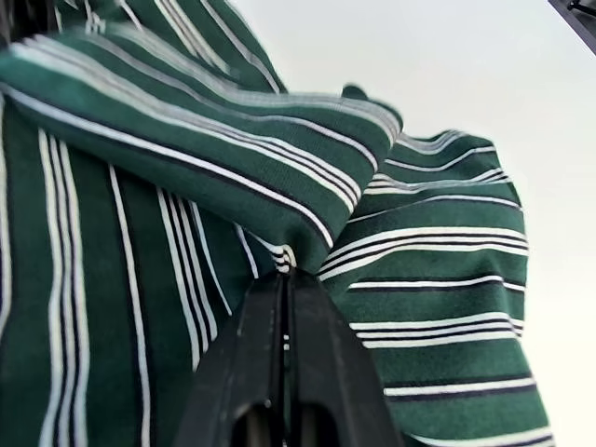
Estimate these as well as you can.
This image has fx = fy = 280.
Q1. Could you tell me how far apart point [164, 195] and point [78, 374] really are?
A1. 77mm

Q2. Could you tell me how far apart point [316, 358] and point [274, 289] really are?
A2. 25mm

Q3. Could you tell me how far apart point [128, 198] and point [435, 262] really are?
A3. 137mm

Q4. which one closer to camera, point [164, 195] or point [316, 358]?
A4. point [316, 358]

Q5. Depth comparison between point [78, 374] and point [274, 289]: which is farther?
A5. point [78, 374]

